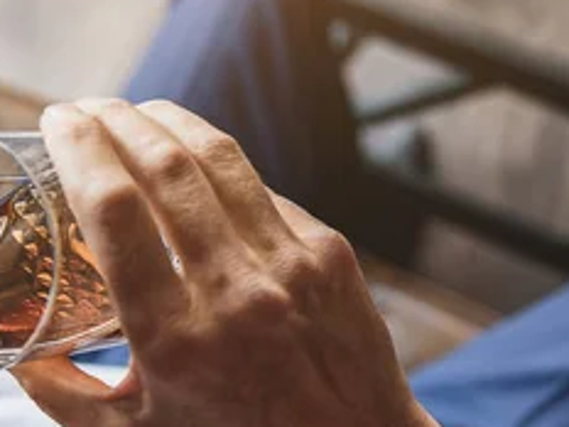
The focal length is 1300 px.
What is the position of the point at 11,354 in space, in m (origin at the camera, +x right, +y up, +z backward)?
(-0.14, -0.07, -0.67)

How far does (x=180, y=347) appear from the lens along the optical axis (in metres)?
0.63

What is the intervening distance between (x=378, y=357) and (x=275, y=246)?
0.09 m

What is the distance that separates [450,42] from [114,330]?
0.81m

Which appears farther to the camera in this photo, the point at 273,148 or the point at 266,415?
the point at 273,148

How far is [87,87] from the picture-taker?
7.00ft

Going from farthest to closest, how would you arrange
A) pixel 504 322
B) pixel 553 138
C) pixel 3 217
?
pixel 553 138, pixel 504 322, pixel 3 217

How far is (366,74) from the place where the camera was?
2.13 metres

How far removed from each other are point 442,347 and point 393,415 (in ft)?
1.78

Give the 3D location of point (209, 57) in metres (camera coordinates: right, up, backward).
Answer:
(-0.07, 0.14, -1.19)

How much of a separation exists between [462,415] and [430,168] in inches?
37.0

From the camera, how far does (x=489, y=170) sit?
1.98 m

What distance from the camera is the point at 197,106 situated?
1.17 metres

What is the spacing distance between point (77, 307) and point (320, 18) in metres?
0.81

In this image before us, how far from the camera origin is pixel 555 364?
3.46ft

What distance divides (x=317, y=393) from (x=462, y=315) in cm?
63

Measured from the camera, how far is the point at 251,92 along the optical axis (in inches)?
48.3

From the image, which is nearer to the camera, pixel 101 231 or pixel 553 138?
pixel 101 231

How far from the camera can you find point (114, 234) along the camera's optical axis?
23.6 inches

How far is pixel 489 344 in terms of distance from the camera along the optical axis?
1.13 m

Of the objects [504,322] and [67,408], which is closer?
[67,408]

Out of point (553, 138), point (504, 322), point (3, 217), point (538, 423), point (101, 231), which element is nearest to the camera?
point (101, 231)

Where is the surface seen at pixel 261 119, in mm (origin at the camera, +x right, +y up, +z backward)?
(-21, 89, -1238)
